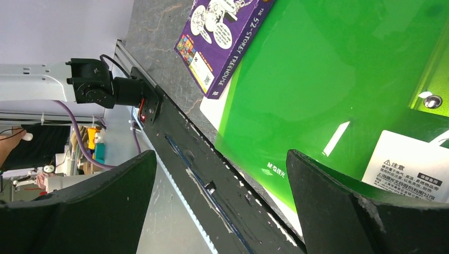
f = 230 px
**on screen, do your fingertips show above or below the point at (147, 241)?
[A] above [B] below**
A

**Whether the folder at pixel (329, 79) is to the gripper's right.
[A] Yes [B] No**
A

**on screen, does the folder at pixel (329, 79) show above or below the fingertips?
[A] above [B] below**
A

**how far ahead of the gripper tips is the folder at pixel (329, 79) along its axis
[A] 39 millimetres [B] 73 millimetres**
B

